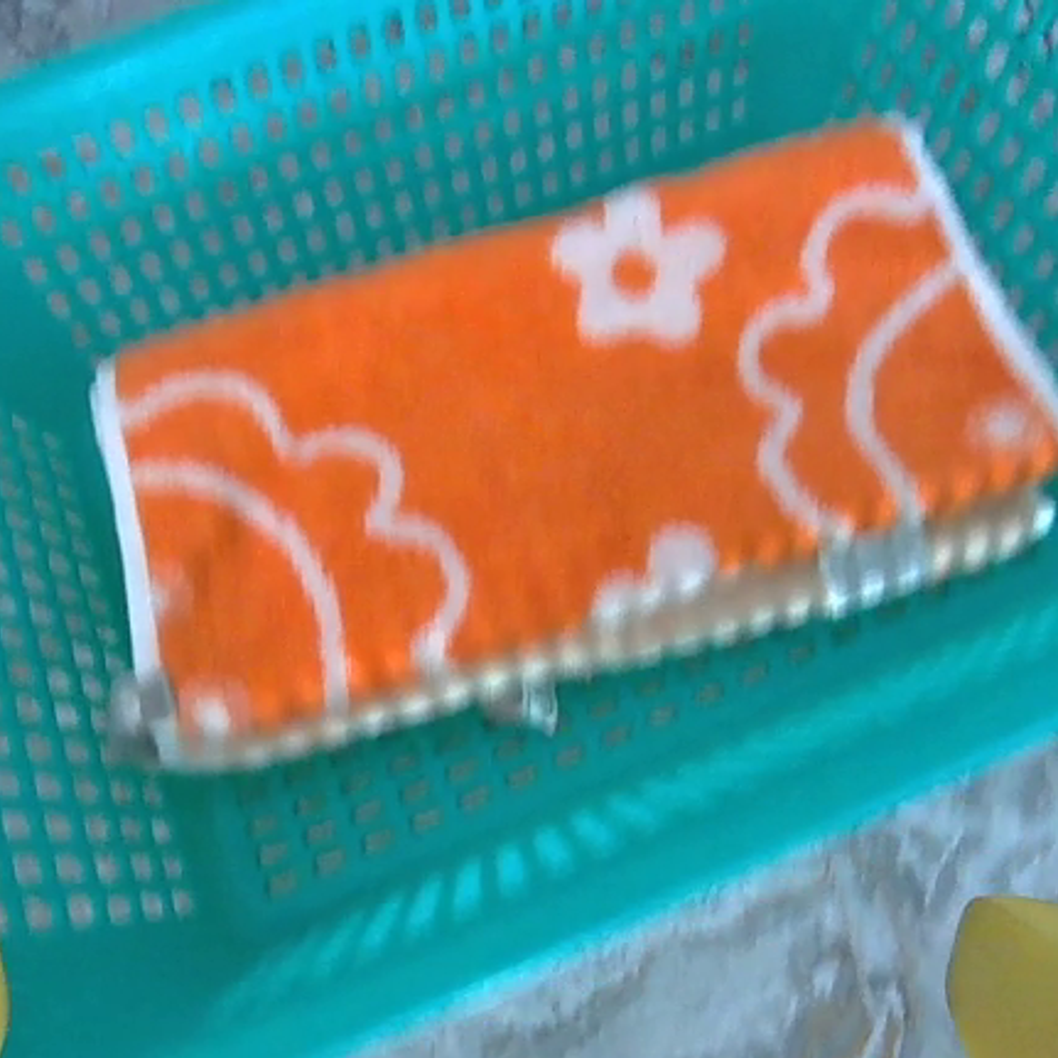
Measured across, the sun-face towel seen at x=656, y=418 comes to 13 centimeters.
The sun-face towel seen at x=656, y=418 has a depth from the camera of 26 centimeters.
